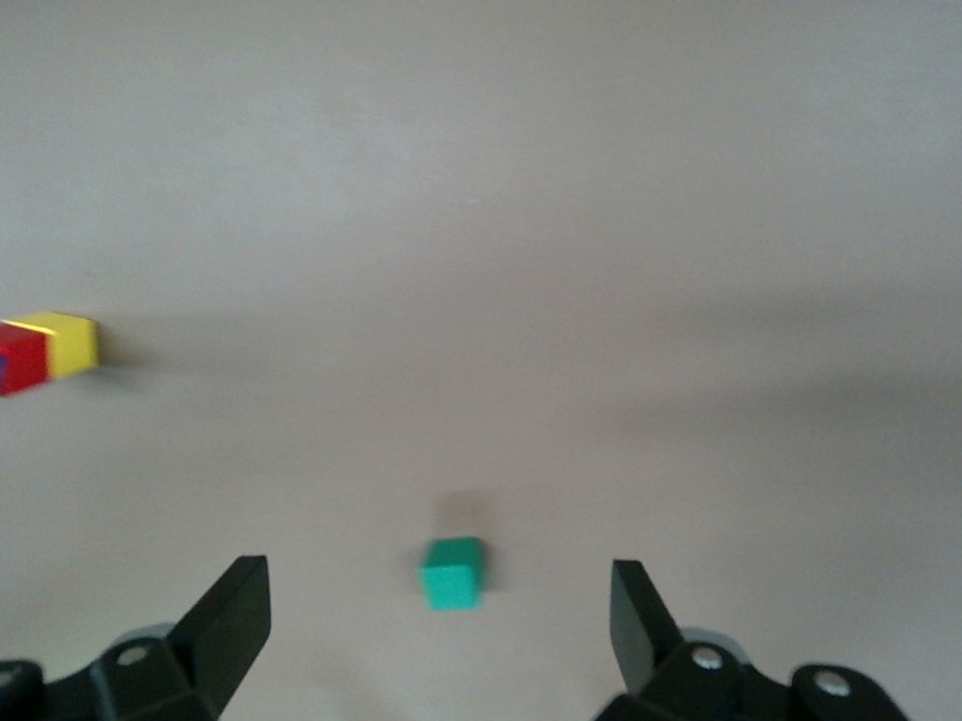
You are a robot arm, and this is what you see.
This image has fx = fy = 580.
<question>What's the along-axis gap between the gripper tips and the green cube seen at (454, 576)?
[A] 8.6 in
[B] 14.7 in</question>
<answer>B</answer>
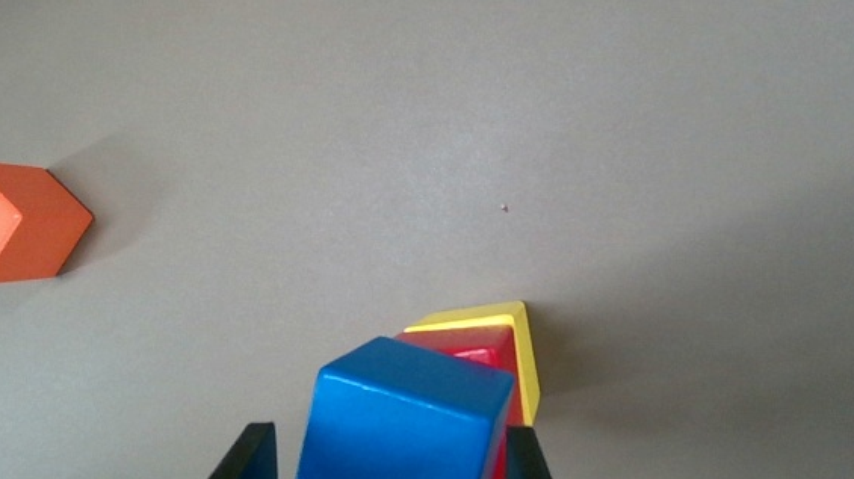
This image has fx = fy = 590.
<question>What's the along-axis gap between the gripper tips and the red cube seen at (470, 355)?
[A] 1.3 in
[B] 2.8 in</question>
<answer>A</answer>
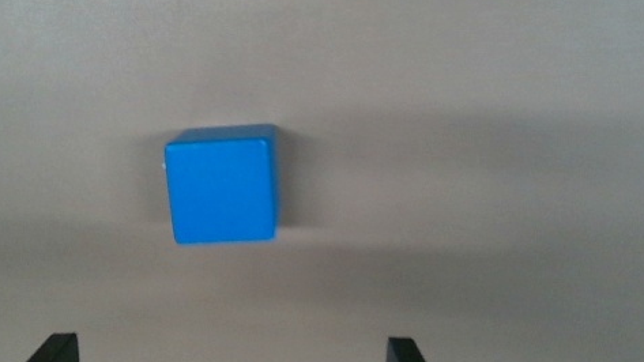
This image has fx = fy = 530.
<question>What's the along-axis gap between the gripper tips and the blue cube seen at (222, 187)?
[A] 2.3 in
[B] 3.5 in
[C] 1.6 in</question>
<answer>B</answer>
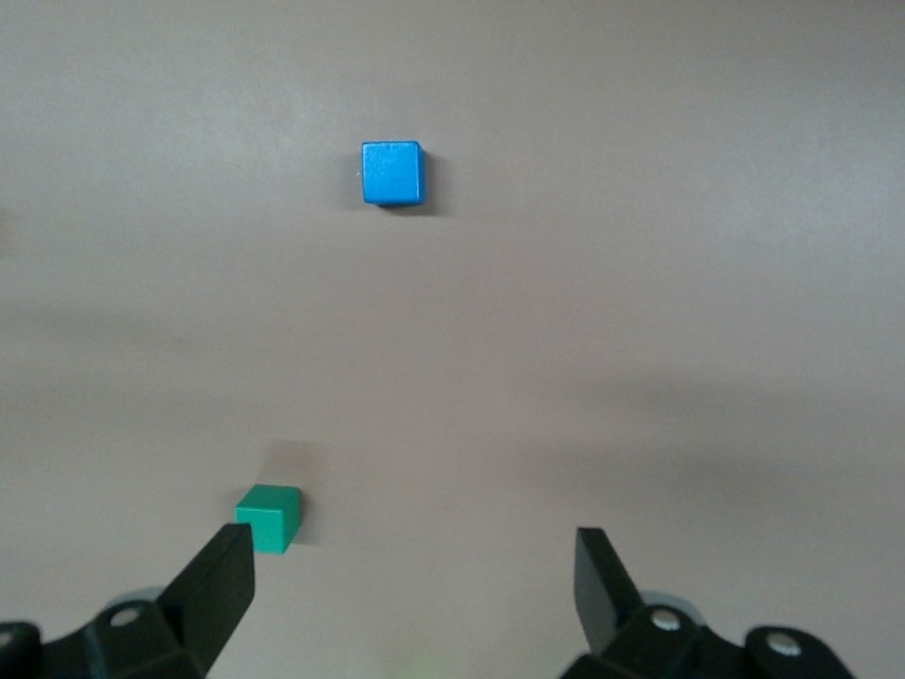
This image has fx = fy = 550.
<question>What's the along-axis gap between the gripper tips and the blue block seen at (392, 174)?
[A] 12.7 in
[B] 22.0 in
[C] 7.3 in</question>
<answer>A</answer>
